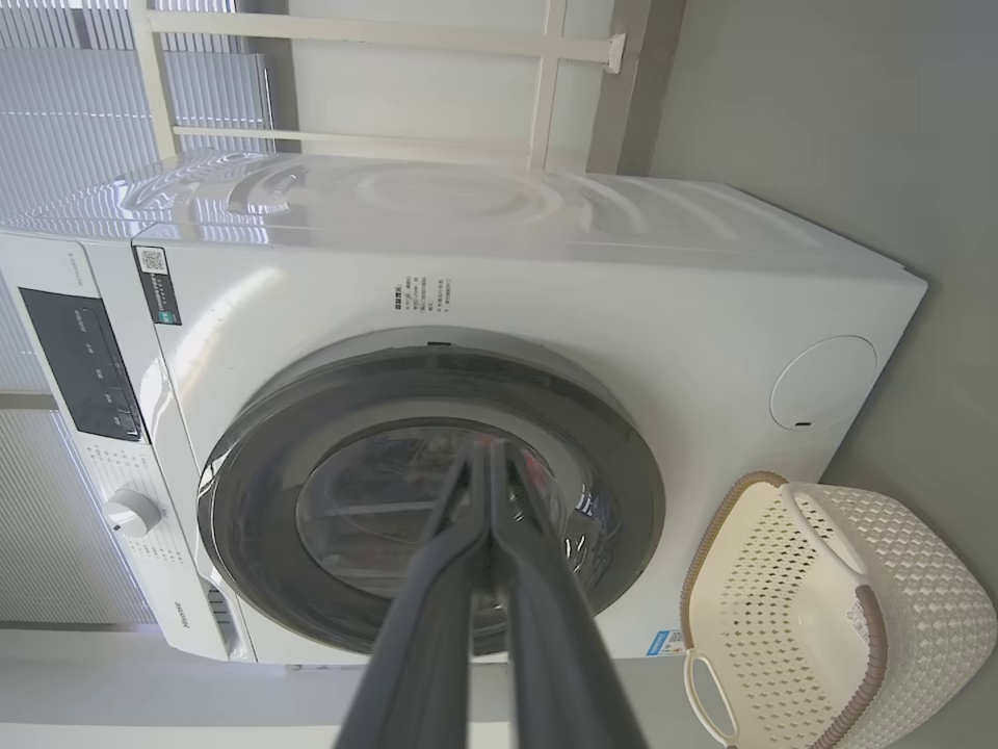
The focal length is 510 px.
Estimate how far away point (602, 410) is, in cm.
40.3
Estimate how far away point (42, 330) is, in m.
0.402
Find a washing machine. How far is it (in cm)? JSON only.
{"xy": [310, 318], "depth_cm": 39.9}
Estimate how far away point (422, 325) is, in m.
0.408
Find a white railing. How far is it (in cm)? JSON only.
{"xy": [545, 45], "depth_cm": 91.8}
